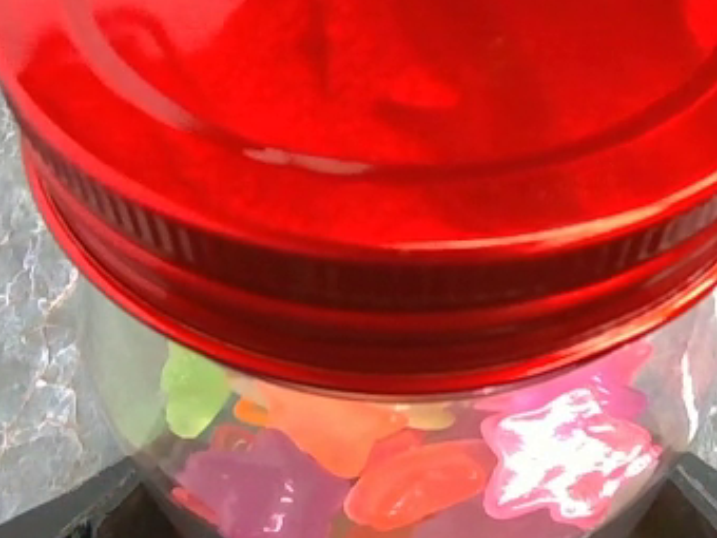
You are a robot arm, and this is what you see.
How far does the candies seen at x=410, y=471 lie from the point of view of this shot? A rough figure will do. 3 in
I'd like the distance from the camera to the red lid seen at x=410, y=60. A rough figure will do. 2 in
Depth reading at pixel x=593, y=108? A rough figure will do. 2 in
Range to pixel x=178, y=129? A rough figure will do. 2 in
Give me the depth of pixel x=258, y=34. A rough figure will do. 2 in
Say the depth of pixel x=226, y=3. A rough figure will do. 2 in
What is the distance between the camera and pixel x=93, y=517? A rough figure will do. 4 in
